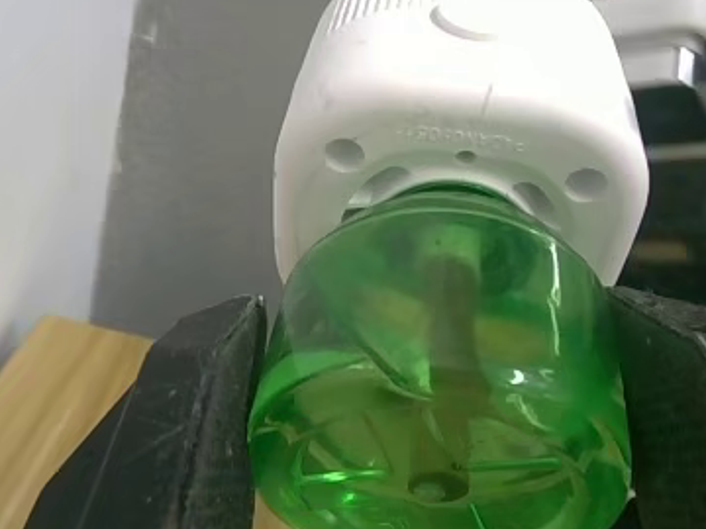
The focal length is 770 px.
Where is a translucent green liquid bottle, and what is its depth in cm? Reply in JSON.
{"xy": [440, 408], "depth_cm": 8.0}
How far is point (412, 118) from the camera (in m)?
0.101
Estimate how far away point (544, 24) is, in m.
0.115
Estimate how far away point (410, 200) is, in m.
0.094
